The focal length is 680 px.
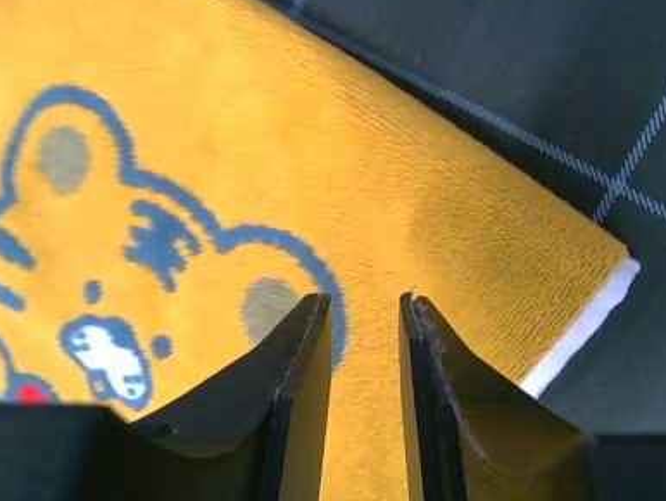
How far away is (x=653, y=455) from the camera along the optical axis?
33mm

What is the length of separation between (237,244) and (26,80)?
4.16 inches

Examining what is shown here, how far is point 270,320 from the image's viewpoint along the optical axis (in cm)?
22.6

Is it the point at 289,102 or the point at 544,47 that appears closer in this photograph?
the point at 544,47

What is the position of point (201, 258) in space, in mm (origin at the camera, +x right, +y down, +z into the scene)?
(-45, 2, 234)

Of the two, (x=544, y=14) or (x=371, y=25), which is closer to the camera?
(x=544, y=14)

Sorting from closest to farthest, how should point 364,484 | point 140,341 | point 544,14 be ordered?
point 544,14
point 364,484
point 140,341

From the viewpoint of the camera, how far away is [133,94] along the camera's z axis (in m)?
0.233

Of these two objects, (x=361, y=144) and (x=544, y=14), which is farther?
(x=361, y=144)

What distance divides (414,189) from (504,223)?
2.8 cm

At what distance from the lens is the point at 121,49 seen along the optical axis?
23.0cm

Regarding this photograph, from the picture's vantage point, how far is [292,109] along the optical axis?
203 mm

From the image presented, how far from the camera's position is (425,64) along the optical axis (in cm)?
19.2

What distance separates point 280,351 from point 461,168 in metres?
0.098

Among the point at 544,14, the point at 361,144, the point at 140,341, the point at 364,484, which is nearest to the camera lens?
the point at 544,14

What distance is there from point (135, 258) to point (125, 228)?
0.036ft

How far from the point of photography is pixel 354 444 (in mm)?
220

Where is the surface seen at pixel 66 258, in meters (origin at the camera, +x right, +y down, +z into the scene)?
(-0.100, 0.003, 0.261)

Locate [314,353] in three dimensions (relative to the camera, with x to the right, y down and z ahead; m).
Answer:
(-0.003, 0.017, 0.111)

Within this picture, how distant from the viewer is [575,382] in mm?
191

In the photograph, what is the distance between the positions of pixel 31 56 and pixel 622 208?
210 mm

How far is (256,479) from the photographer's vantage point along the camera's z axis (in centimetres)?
6.6
